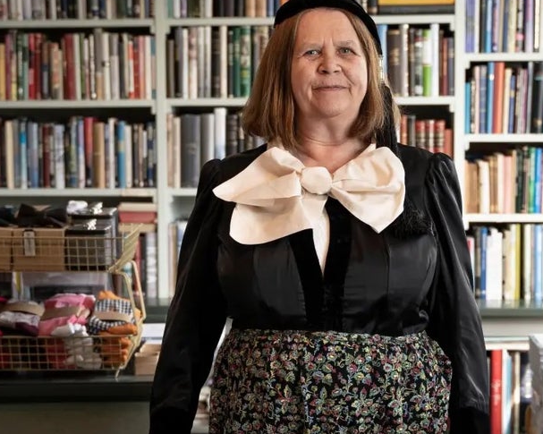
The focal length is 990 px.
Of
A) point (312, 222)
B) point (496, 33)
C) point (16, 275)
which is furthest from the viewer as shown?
point (496, 33)

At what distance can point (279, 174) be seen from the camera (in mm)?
1720

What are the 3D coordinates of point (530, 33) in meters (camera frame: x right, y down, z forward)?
(0.96, -0.68, 3.63)

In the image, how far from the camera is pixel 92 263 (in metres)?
2.41

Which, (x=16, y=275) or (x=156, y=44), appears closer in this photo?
(x=16, y=275)

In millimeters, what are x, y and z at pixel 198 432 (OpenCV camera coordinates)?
(-267, 787, 3616)

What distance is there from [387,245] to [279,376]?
0.28 meters

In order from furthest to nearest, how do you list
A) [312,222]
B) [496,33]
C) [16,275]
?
[496,33] > [16,275] > [312,222]

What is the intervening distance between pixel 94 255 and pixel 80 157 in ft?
4.84

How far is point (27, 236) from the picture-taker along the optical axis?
7.85 ft

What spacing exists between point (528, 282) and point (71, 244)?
198cm

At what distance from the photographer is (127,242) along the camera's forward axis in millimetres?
2527

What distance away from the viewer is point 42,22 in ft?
12.3

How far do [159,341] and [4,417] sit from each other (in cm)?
45

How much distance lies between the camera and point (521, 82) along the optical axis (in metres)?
3.66

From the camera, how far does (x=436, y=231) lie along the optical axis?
5.67 ft

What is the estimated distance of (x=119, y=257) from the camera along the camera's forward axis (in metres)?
2.43

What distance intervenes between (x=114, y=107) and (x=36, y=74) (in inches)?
13.4

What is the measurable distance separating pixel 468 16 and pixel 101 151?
1.48m

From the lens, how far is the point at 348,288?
63.5 inches

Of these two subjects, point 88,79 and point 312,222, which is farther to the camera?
point 88,79

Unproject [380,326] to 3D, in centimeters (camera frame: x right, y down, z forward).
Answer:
(18, 18, 163)
